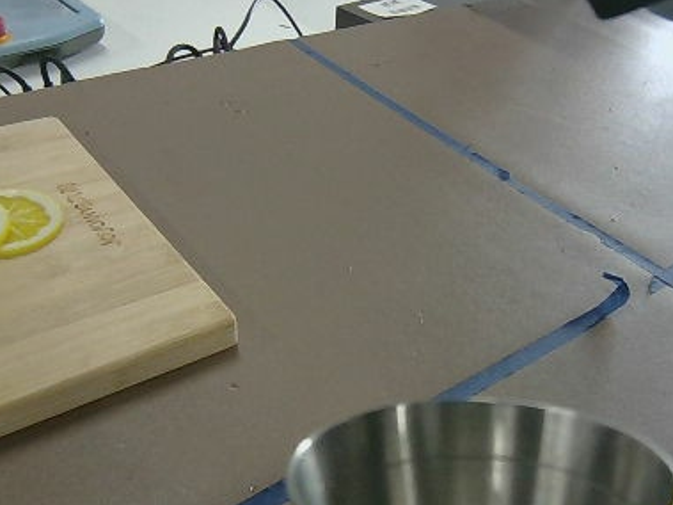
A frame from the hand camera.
### Hey, which is nearer the camera, point <233, 248> or point <201, 411>?
Point <201, 411>

### Depth of point <572, 319> from the viewer? A rough figure will do. Don't use digits.
Forty-four centimetres

### Point <304, 180> is how far from the camera? A rough figure will do. Don't use digits.
Fifty-four centimetres

### Point <233, 248> to point <407, 77>, how far? A rough figure will do. Don't use digits.
Twenty-eight centimetres

### how far is point <201, 411> from point <304, 180> in real life
A rough figure will do. Don't use digits.
Twenty-one centimetres

